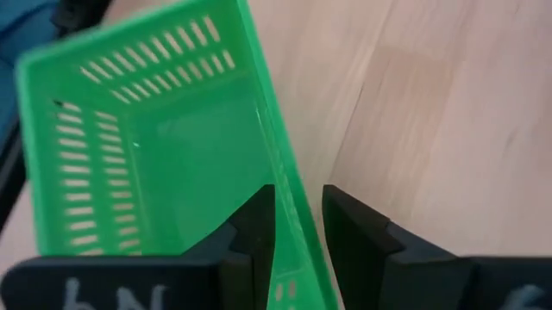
> Hey, is the green basket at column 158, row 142 within 5.4 centimetres of your fingertips right now?
no
